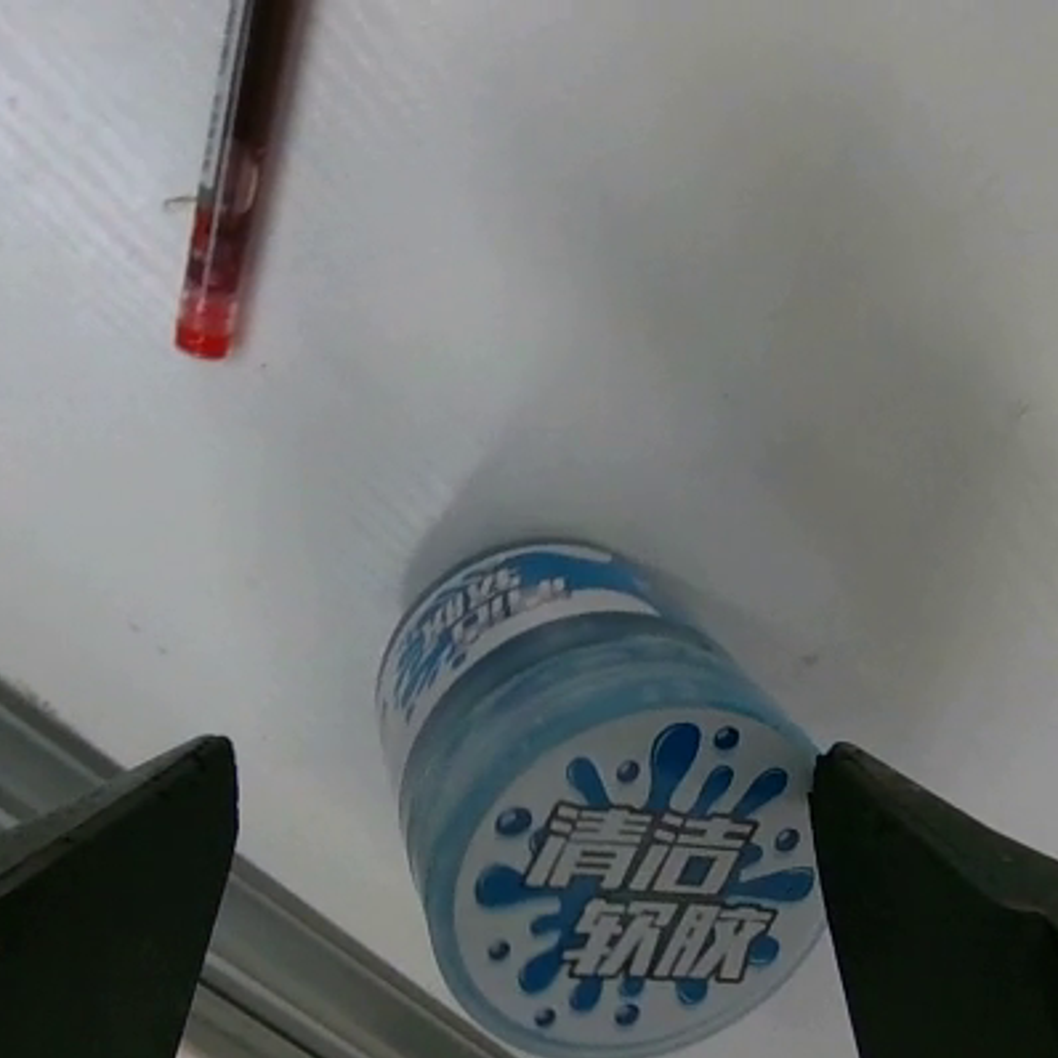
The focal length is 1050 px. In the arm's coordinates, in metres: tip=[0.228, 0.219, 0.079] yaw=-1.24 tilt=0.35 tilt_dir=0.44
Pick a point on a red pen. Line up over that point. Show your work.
Red pen: pixel (251, 46)
Spot straight below the gripper: (519, 764)
Error right in the picture ≈ -0.044 m
Error up in the picture ≈ 0.089 m
Picture right, in the arm's axes = (cos(yaw), sin(yaw)) = (cos(-1.24), sin(-1.24)) = (0.325, -0.946)
Picture up, in the arm's axes = (-sin(yaw), cos(yaw)) = (0.946, 0.325)
Move = error right × picture right + error up × picture up = -0.044 × (0.325, -0.946) + 0.089 × (0.946, 0.325) = (0.070, 0.071) m
New position = tip + move = (0.228, 0.219) + (0.070, 0.071) = (0.298, 0.290) m
Length of the move = √(0.070² + 0.071²) = 0.100 m
Lined up to begin with (within 0.02 m)? 0.100 ≥ 0.02, so no
